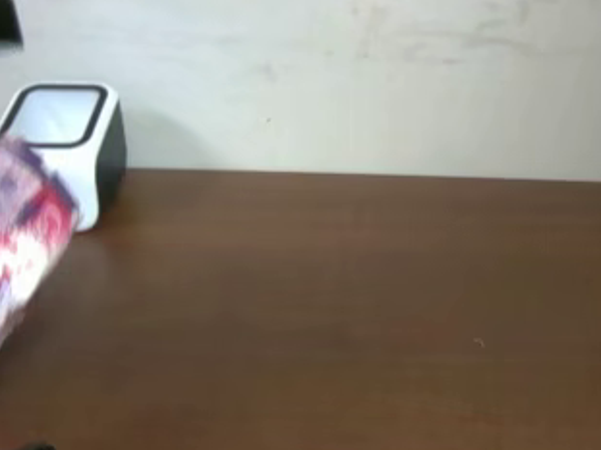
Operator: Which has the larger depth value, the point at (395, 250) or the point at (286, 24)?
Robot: The point at (286, 24)
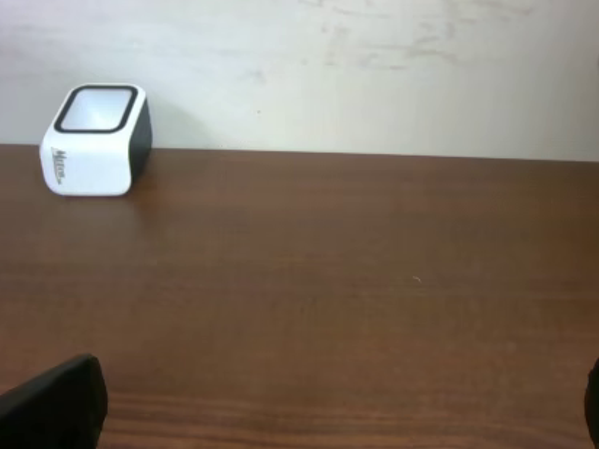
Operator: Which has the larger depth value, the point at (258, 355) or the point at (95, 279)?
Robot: The point at (95, 279)
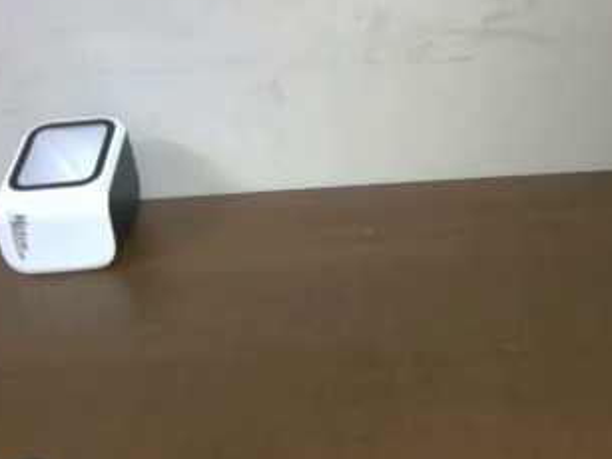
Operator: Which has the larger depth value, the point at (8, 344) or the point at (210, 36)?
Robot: The point at (210, 36)
